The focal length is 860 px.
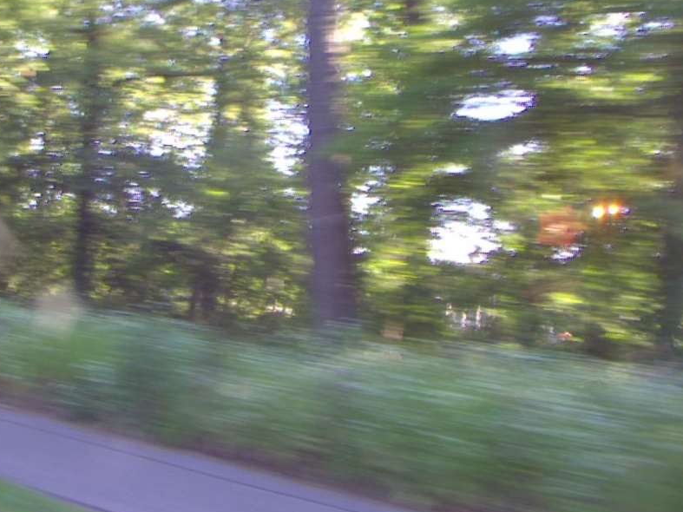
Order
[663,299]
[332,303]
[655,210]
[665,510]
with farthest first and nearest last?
[332,303]
[663,299]
[655,210]
[665,510]

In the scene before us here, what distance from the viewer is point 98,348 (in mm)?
9501

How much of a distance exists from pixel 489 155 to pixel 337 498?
4647 millimetres

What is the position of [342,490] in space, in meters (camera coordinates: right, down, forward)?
(0.00, 1.95, 7.46)

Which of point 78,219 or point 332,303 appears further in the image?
point 78,219

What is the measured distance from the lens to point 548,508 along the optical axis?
7.11 metres

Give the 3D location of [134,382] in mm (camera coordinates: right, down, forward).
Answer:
(-2114, 1234, 8506)

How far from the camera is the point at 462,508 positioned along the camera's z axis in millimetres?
7142

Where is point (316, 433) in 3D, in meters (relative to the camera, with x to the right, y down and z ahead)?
(-0.24, 1.54, 7.80)

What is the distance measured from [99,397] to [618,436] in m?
4.85

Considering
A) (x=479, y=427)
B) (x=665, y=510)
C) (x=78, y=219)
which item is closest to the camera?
(x=665, y=510)

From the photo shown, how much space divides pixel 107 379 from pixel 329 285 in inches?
198

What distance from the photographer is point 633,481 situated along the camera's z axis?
667 cm

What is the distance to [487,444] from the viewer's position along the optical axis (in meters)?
7.47

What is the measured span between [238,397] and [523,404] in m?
2.57

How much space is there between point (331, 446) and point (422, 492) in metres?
0.94

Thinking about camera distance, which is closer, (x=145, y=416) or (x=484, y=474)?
(x=484, y=474)

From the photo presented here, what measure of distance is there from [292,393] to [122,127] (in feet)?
27.5

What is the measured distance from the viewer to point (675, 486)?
22.6 feet

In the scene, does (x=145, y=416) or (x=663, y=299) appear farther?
(x=663, y=299)

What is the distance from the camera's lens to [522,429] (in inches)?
274

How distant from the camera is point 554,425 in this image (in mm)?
6874

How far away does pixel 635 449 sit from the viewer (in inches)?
300
